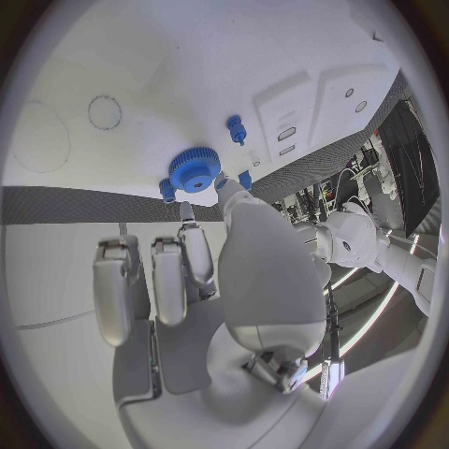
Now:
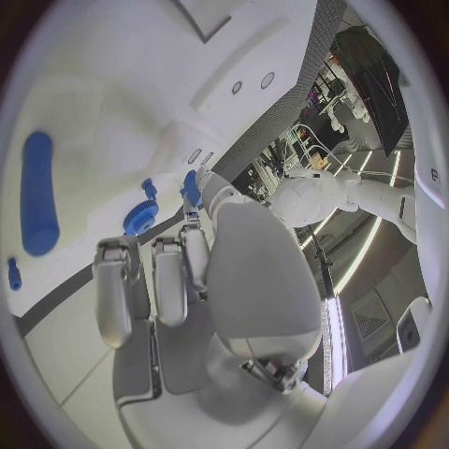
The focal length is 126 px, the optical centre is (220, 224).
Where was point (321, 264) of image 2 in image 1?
[331, 325]
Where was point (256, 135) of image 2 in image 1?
[314, 164]
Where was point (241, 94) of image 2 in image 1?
[344, 103]
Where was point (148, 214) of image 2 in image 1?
[207, 169]
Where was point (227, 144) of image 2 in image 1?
[301, 152]
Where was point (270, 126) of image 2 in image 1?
[326, 163]
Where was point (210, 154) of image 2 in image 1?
[288, 149]
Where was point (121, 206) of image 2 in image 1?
[191, 122]
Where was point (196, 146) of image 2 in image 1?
[294, 124]
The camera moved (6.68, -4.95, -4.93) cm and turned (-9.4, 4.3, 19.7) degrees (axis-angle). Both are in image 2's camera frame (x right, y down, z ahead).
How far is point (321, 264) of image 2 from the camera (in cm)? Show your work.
Same point in image 1: (331, 325)
Lens distortion: too large to triangulate
Depth ≈ 52.9 cm
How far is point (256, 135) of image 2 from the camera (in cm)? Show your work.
Same point in image 1: (314, 164)
Lens distortion: too large to triangulate
Depth ≈ 29.5 cm
